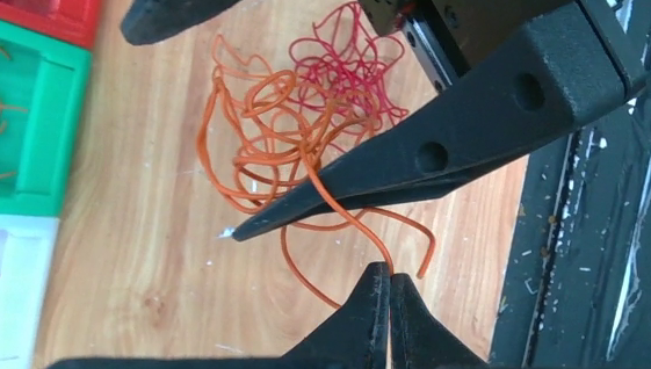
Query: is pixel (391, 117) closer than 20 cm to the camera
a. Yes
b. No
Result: b
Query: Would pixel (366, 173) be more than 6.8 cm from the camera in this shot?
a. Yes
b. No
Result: a
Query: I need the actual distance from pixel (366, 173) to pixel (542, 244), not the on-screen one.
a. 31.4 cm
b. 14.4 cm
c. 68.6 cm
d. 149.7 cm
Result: a
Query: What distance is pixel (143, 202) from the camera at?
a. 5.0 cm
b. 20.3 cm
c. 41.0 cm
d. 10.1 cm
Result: c
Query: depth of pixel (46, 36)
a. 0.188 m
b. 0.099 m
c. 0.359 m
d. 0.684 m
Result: c
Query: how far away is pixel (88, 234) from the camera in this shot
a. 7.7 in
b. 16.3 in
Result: b
